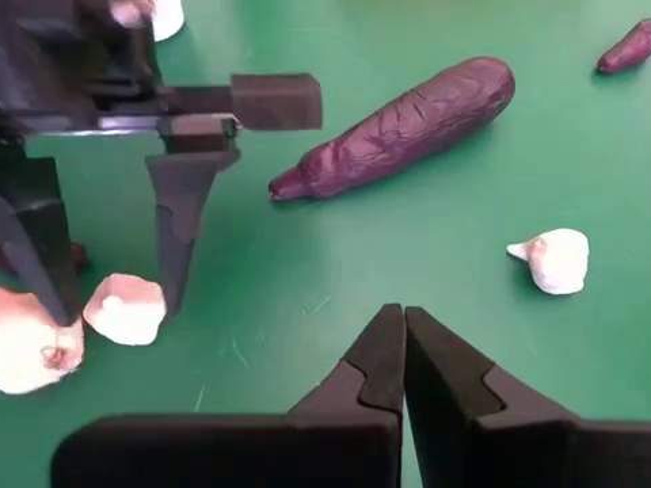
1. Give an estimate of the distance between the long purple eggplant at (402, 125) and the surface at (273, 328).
Looks like 12.9 cm.
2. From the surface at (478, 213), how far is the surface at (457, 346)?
My estimate is 18.7 cm.
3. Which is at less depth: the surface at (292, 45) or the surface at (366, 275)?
The surface at (366, 275) is nearer the lens.
